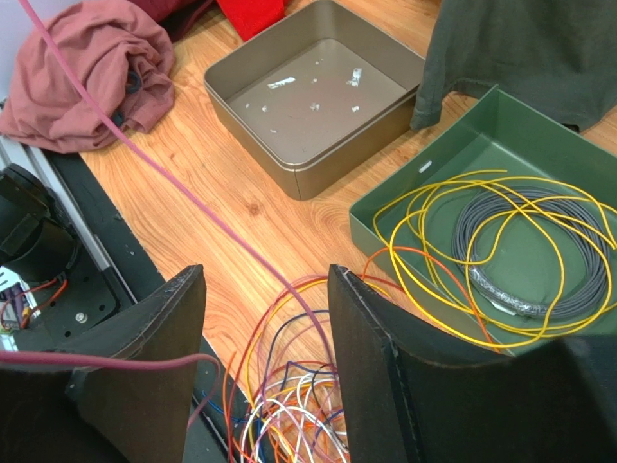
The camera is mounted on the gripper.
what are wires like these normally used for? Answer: carrying electricity or signals
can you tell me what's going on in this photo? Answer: a gripper is over a wood-look table with a tangle of colorful wires, a green tray holding coiled wire, a brownish metal tray with a few scraps in it, and some bunched-up cloth.
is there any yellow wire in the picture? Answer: yes, there's a loose loop of yellow wire.
So how far away from us is the point at (349, 248) in this picture? Answer: 402 mm
Which object has the greater depth, the point at (232, 138) or the green tray at pixel (459, 130)? Answer: the point at (232, 138)
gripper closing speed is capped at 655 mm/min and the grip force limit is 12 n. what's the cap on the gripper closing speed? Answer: 655 mm/min
Taking depth into account, what's the distance between the green tray at pixel (459, 130) and the point at (146, 168)? Answer: 340 mm
